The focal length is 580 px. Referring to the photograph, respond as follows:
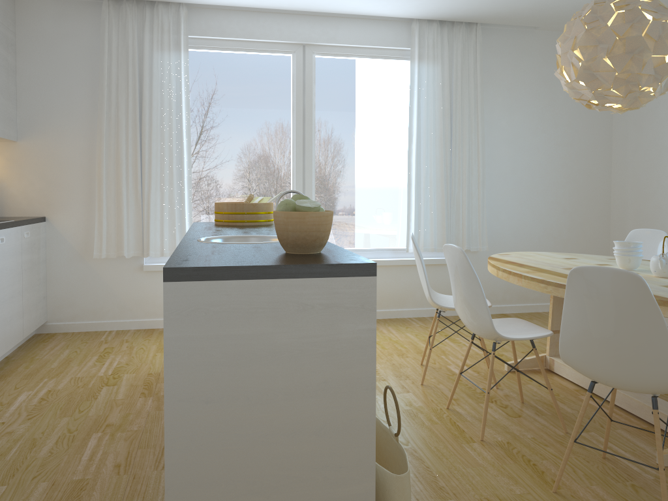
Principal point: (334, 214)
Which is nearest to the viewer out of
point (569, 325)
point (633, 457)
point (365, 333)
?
point (365, 333)

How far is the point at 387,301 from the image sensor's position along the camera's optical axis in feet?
17.4

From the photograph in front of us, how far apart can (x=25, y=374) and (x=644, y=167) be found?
5.26 metres

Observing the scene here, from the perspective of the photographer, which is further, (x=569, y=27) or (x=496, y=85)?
(x=496, y=85)

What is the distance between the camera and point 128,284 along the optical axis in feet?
15.8

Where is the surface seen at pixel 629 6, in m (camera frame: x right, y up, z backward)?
(1.46, 1.02, -2.85)

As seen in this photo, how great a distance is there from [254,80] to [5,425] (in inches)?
128

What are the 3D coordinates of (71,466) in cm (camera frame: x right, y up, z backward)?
(-110, -106, -242)

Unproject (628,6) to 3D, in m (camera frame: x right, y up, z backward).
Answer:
(1.46, 1.02, -2.86)

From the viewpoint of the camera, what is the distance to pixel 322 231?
190 centimetres

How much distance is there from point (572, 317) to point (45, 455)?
89.9 inches

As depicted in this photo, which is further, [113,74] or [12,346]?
[113,74]

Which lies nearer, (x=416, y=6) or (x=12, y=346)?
(x=12, y=346)

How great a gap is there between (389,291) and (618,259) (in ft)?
7.76

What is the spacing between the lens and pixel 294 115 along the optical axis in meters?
5.13

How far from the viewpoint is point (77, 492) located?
221 cm

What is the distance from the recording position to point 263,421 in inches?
64.4

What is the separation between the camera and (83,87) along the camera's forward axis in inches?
185

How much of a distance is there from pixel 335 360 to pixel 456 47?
423 cm

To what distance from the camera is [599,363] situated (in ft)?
6.89

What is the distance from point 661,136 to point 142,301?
4709 mm

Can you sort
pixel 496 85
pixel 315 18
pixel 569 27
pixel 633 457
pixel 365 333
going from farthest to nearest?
pixel 496 85 > pixel 315 18 > pixel 569 27 > pixel 633 457 > pixel 365 333

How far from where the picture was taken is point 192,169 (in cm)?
498
